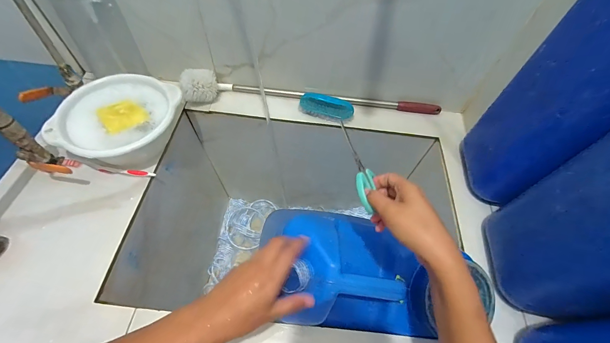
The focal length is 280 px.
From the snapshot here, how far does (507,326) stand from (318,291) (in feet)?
1.233

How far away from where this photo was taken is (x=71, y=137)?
0.502 metres

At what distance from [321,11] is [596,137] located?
45.4cm

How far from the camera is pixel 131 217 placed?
0.500 m

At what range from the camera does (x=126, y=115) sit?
55.0cm

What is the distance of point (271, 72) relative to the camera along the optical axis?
25.39 inches

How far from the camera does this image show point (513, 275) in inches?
16.70

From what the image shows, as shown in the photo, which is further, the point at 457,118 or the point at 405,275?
the point at 457,118

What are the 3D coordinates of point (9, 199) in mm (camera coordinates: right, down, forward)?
(-533, 51, 510)

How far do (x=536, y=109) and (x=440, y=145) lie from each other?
22.3 centimetres

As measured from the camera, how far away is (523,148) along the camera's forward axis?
0.433 metres

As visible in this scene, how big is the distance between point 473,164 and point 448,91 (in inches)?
7.85

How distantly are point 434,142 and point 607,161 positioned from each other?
14.09 inches

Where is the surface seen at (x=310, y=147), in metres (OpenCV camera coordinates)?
(0.015, -0.067, 0.803)

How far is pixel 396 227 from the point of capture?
0.303 metres

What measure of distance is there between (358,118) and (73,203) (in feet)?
1.931

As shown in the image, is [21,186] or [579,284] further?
[21,186]

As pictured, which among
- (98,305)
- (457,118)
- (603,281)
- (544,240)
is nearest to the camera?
(603,281)

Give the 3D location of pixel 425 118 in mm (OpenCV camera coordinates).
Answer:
(288, -128, 679)

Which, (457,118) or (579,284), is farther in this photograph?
(457,118)

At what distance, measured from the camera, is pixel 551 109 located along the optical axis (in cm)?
38.8

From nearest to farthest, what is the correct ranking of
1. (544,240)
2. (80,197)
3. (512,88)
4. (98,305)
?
(544,240) < (98,305) < (512,88) < (80,197)

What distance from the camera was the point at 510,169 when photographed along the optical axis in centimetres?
46.2
